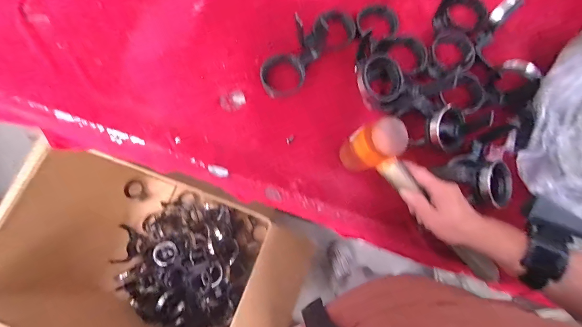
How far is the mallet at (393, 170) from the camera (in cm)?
41.2
